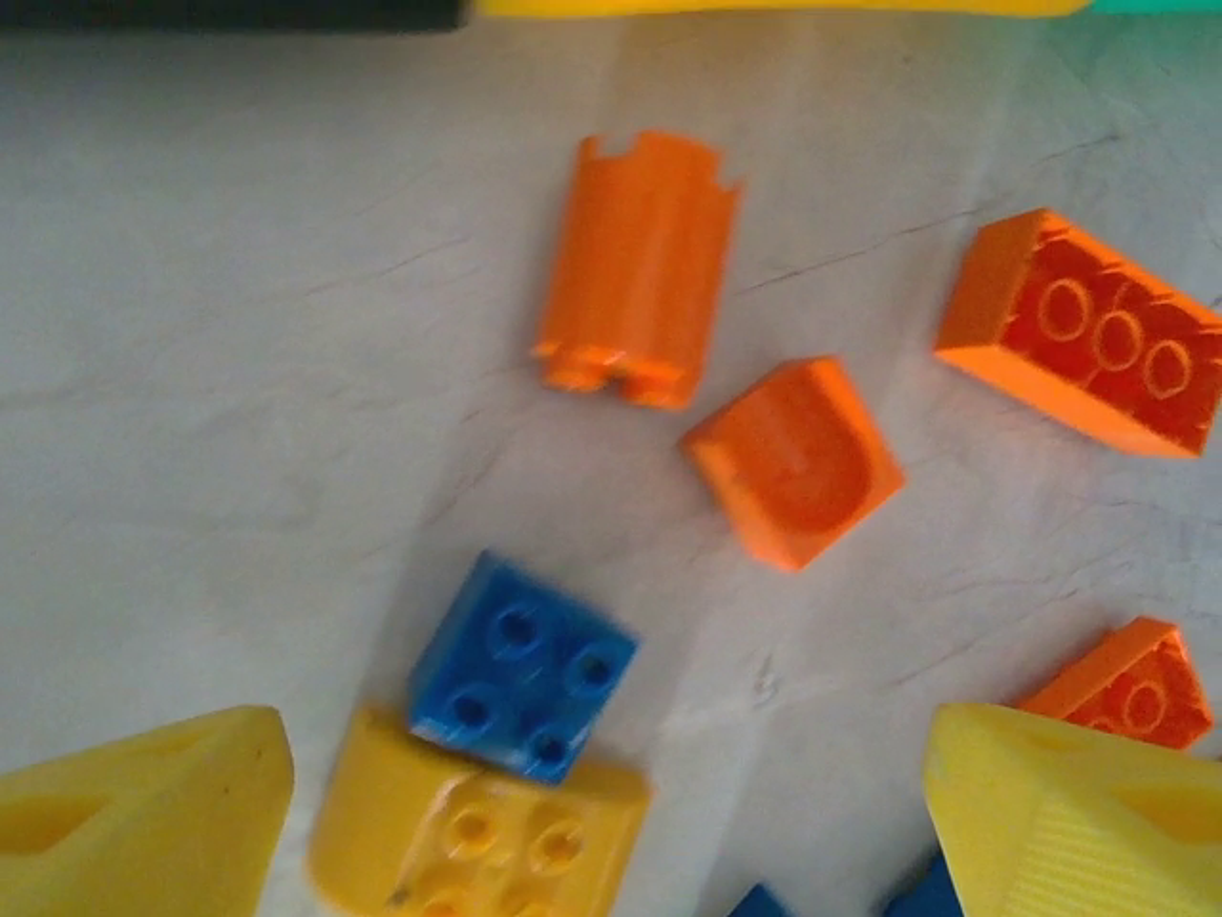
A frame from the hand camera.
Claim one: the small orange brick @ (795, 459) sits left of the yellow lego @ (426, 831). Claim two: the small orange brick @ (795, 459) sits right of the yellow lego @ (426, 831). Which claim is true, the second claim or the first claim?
the second claim

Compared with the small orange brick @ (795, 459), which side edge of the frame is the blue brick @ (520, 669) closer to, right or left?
left

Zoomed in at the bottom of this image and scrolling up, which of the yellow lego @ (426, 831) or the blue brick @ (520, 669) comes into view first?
the yellow lego

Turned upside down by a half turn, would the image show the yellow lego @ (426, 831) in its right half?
yes

